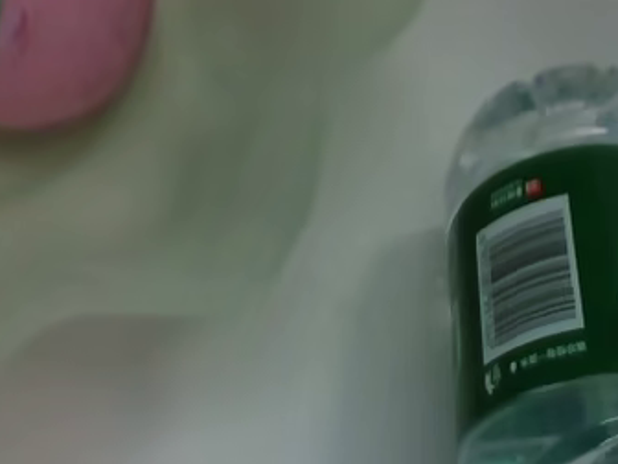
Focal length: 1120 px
- Between pixel (173, 267) and the fruit plate located at (179, 207), what's the distance (mm)? Digits only.
= 16
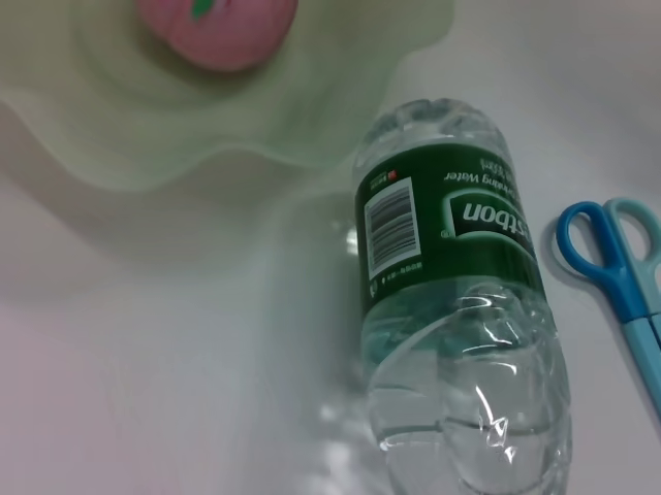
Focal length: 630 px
- Between the scissors located at (620, 278) and pixel (557, 264), what's the distance (mm)? Digits only.
= 25
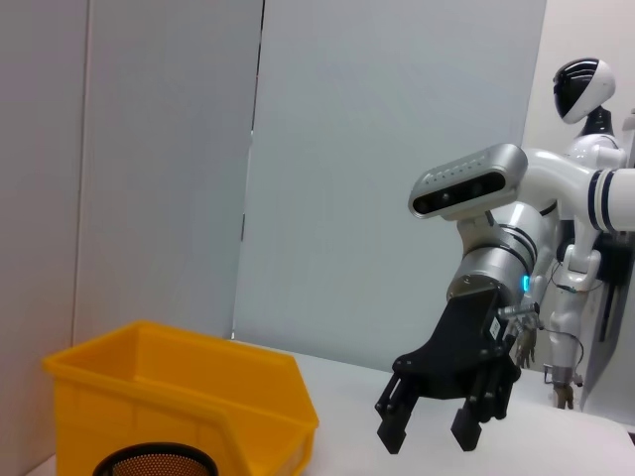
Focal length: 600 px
- Between pixel (28, 112) and pixel (298, 61), what's the distance (mm)? Digits only.
= 499
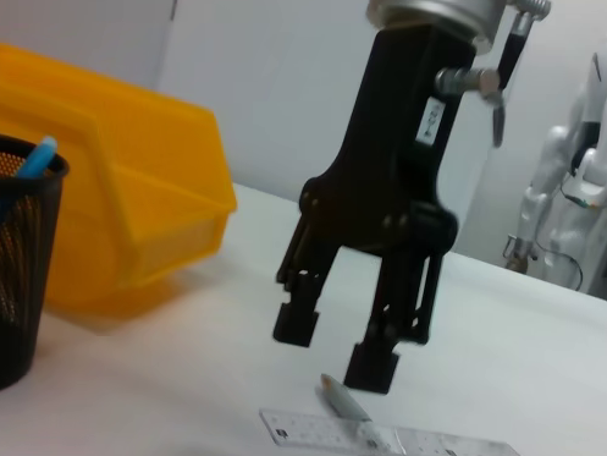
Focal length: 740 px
- Between the ruler located at (308, 430) and the trash can located at (125, 226), what's the distance (mm)? Digits only.
= 154
